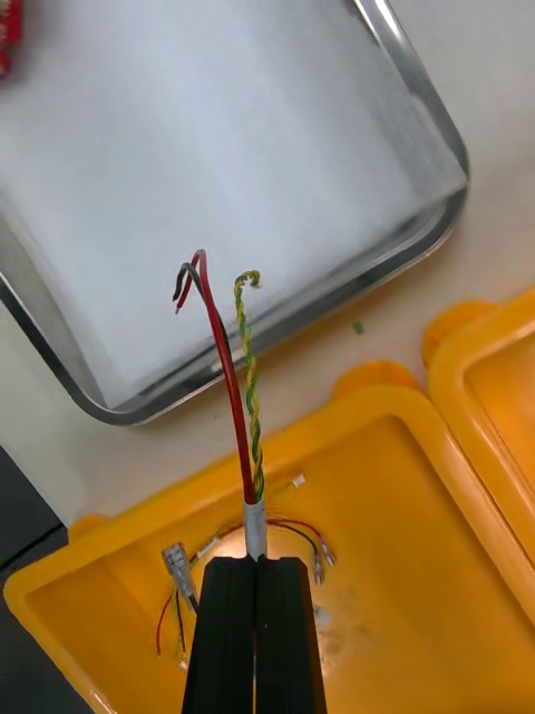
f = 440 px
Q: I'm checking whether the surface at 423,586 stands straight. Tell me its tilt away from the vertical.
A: 89°.
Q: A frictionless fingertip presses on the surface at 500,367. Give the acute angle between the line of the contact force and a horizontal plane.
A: 89°.
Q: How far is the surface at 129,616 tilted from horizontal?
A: 84°.
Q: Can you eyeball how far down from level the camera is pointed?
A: 70°.
